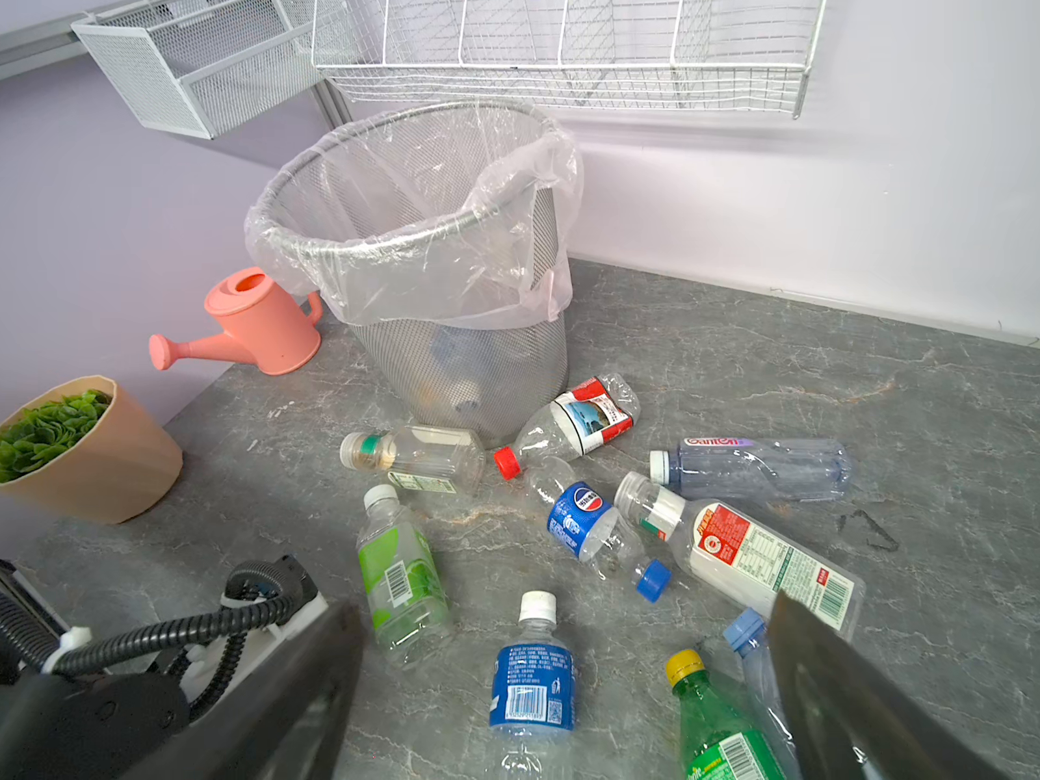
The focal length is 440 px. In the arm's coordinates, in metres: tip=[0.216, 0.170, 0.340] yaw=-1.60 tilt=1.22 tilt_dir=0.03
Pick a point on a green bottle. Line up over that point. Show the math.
Green bottle: pixel (717, 730)
Where the gripper would land: (623, 758)
Error right in the picture: about 0.068 m
Error up in the picture: about 0.009 m
Picture right, in the arm's axes = (cos(yaw), sin(yaw)) = (cos(-1.60), sin(-1.60)) = (-0.029, -1.000)
Picture up, in the arm's axes = (-sin(yaw), cos(yaw)) = (1.000, -0.029)
Move = error right * picture right + error up * picture up = 0.068 * (-0.029, -1.000) + 0.009 * (1.000, -0.029) = (0.007, -0.068) m
Target = tip + move = (0.216, 0.170) + (0.007, -0.068) = (0.223, 0.102) m
Length of the move = sqrt(0.007^2 + (-0.068)^2) = 0.068 m
Lined up to begin with (within 0.02 m)? 0.068 >= 0.02, so no
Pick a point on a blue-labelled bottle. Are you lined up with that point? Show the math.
Blue-labelled bottle: pixel (532, 681)
Where the gripper would land: (623, 758)
Error right in the picture: about -0.059 m
Error up in the picture: about 0.037 m
Picture right, in the arm's axes = (cos(yaw), sin(yaw)) = (cos(-1.60), sin(-1.60)) = (-0.029, -1.000)
Picture up, in the arm's axes = (-sin(yaw), cos(yaw)) = (1.000, -0.029)
Move = error right * picture right + error up * picture up = -0.059 * (-0.029, -1.000) + 0.037 * (1.000, -0.029) = (0.039, 0.058) m
Target = tip + move = (0.216, 0.170) + (0.039, 0.058) = (0.255, 0.228) m
Length of the move = sqrt(0.039^2 + 0.058^2) = 0.070 m
Lined up (within 0.02 m)? 0.070 >= 0.02, so no
